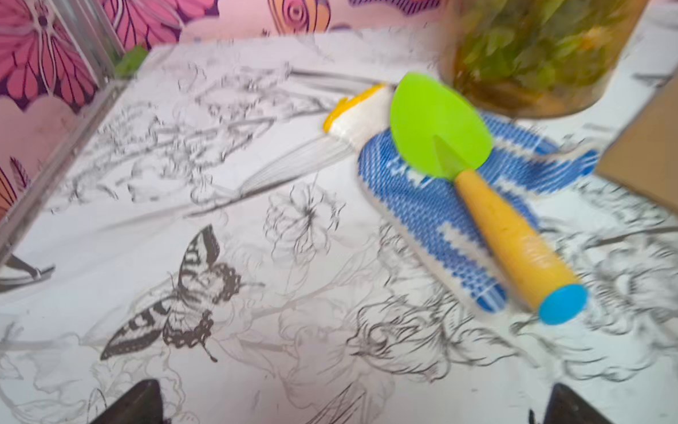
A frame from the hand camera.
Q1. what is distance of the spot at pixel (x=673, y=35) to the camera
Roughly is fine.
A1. It's about 36 cm away.

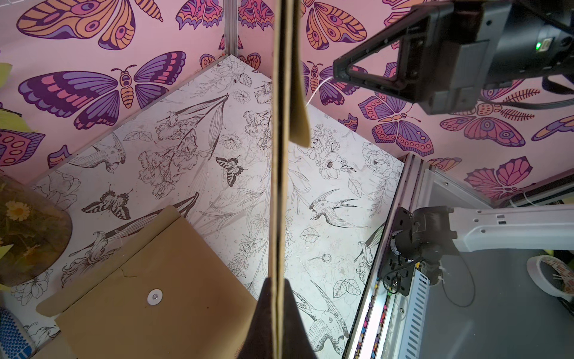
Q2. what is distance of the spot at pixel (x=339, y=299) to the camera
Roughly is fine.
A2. It's about 43 cm away.

